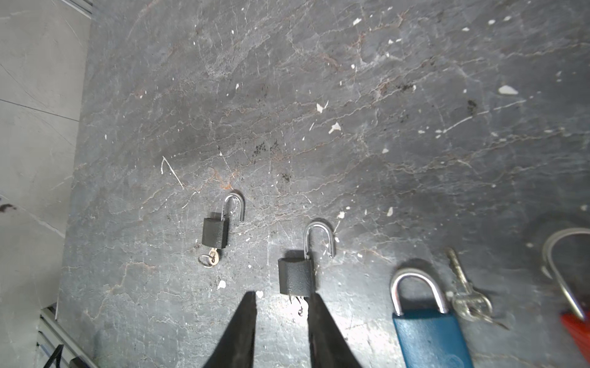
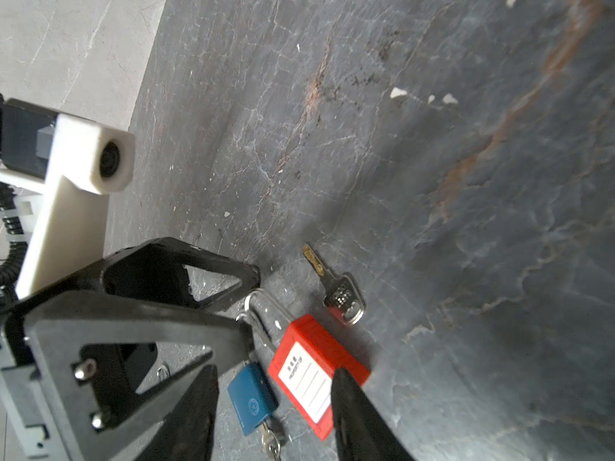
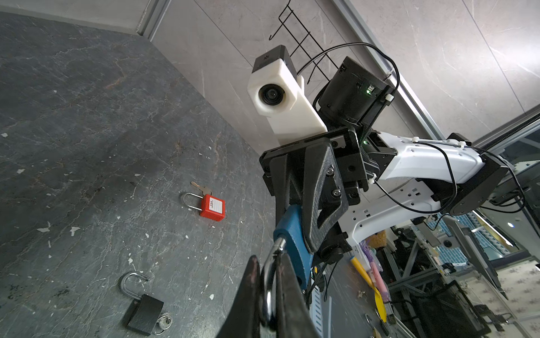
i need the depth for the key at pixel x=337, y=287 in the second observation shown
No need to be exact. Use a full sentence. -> Along the camera's viewing axis, the key at pixel x=337, y=287 in the second observation shown is 154 mm out.
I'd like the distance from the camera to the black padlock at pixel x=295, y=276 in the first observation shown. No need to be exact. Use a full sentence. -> Seen from the camera, the black padlock at pixel x=295, y=276 in the first observation shown lies at a depth of 179 mm.
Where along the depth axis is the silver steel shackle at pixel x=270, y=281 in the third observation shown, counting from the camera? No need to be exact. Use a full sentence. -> From where the picture was taken, the silver steel shackle at pixel x=270, y=281 in the third observation shown is about 84 mm away.
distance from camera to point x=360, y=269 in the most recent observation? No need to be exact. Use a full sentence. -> Relative to the camera, point x=360, y=269 in the most recent observation sits at a depth of 696 mm.
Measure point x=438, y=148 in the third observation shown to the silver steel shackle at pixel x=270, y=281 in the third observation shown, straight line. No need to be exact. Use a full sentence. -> Going straight from point x=438, y=148 in the third observation shown to the silver steel shackle at pixel x=270, y=281 in the third observation shown covers 365 mm.
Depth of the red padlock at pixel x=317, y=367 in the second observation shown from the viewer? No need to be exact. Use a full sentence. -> In camera coordinates, the red padlock at pixel x=317, y=367 in the second observation shown has a depth of 137 mm.
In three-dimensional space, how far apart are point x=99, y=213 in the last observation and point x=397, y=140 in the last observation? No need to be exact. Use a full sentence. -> As the crow flies, point x=99, y=213 in the last observation to point x=397, y=140 in the last observation is 454 mm.
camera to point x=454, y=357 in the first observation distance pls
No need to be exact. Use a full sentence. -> Point x=454, y=357 in the first observation sits 125 mm from the camera.
